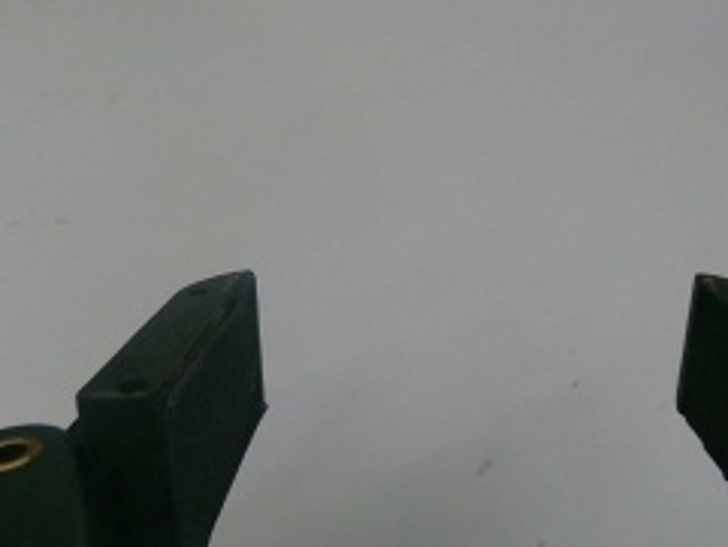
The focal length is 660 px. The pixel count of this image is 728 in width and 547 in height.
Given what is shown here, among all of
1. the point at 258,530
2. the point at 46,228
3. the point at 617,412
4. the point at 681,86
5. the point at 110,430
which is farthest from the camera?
the point at 681,86

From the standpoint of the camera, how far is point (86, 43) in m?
0.30

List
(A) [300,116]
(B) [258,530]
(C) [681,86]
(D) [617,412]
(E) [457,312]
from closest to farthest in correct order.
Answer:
(B) [258,530] → (D) [617,412] → (E) [457,312] → (A) [300,116] → (C) [681,86]

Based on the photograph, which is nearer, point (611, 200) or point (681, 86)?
point (611, 200)

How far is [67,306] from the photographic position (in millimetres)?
197

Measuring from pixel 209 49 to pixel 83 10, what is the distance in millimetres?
72

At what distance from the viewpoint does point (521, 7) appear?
13.09 inches

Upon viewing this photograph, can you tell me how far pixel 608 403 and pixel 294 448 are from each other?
85mm

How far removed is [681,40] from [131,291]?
0.914ft

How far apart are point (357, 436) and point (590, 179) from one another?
0.14m

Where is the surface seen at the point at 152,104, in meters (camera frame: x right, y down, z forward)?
(-0.084, -0.067, 0.268)

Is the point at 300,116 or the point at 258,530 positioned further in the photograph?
the point at 300,116

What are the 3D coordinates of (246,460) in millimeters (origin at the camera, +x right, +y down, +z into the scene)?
(-29, 46, 163)

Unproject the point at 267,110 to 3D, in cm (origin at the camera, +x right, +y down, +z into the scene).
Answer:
(-3.8, -6.5, 26.6)

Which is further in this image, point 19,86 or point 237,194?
point 19,86

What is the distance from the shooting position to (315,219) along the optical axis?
22.3 centimetres

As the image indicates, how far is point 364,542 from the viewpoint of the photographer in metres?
0.15

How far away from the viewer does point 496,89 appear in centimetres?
27.9

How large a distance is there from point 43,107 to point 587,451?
23.6 cm

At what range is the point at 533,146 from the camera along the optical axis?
9.90 inches

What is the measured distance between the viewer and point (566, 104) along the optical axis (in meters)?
0.27

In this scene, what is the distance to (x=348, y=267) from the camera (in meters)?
0.21

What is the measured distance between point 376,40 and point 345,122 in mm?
66
